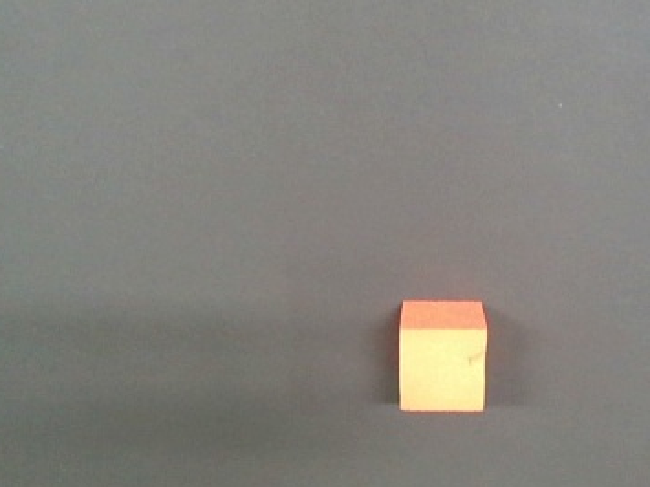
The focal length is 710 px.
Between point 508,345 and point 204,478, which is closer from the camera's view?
point 508,345

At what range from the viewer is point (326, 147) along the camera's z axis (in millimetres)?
522

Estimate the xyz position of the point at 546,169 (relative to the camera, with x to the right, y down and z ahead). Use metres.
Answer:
(0.160, -0.054, 0.502)

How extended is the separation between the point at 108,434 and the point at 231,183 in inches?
9.33

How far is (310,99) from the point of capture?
1.691 feet

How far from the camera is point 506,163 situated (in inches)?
19.91

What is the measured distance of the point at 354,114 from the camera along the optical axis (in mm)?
513

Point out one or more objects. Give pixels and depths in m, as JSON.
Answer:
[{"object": "orange block", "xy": [444, 356], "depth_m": 0.485}]

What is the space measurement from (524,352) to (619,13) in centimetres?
25.4

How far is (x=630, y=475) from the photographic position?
545mm

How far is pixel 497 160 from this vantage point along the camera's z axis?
0.506 meters

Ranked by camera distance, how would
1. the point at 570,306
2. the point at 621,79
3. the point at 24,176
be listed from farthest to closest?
the point at 24,176
the point at 570,306
the point at 621,79

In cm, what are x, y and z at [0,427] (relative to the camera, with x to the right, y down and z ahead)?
(-26.5, 15.3, 61.1)

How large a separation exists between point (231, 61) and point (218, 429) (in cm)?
28.7

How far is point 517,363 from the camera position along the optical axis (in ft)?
1.763

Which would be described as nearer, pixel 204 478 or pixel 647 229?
pixel 647 229

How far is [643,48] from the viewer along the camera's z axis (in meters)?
0.475
